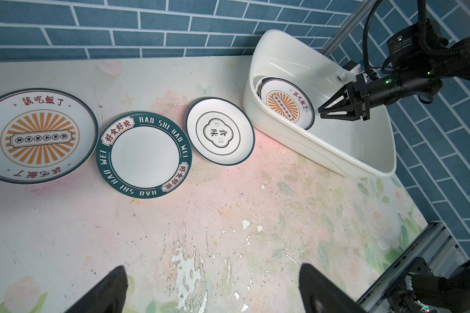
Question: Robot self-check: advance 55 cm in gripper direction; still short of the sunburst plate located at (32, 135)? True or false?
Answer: false

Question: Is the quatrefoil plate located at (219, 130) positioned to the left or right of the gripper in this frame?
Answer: right

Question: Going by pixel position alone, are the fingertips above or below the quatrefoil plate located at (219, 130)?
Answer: below

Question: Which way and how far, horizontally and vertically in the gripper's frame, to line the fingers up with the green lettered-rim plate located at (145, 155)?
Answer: left: 14.1 cm, then down: 5.8 cm

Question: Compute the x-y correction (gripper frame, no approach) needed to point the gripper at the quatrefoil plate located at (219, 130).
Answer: right: 1.6 cm, then down: 3.7 cm

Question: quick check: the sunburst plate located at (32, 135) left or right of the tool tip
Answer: left

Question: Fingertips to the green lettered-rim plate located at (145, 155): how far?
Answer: 31.3 cm

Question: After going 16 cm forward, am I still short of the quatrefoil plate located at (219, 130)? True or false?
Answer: true

